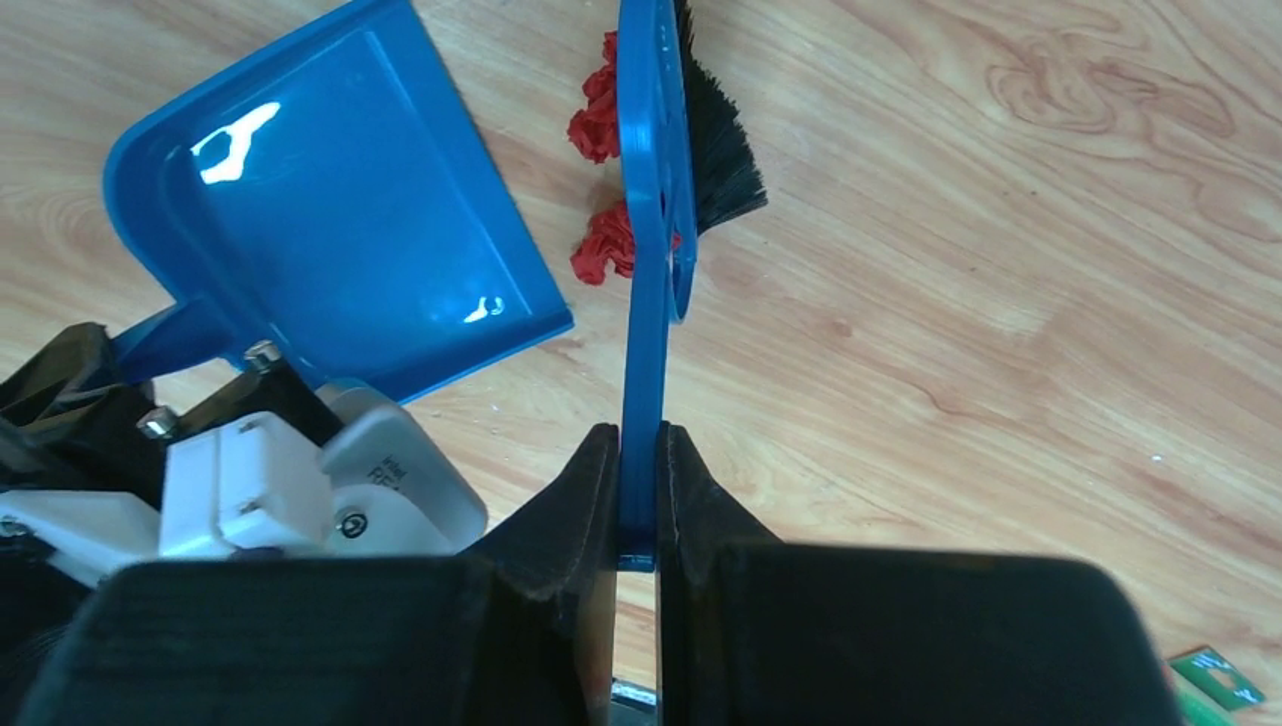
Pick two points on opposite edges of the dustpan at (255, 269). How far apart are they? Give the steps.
Physical size ≈ 13.6 cm
Endpoints: (114, 342), (486, 151)
Size in the image = √((486 − 114)² + (342 − 151)²) = 418 px
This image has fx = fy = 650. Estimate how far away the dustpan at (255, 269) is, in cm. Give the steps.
Distance from the camera = focal length × physical size ÷ size in the image = 650 × 13.6 ÷ 418 = 21.1 cm
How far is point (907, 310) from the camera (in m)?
0.246
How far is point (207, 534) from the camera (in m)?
0.095
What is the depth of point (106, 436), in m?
0.130
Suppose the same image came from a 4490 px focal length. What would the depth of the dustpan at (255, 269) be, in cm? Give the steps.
Distance from the camera = focal length × physical size ÷ size in the image = 4490 × 13.6 ÷ 418 = 146.1 cm
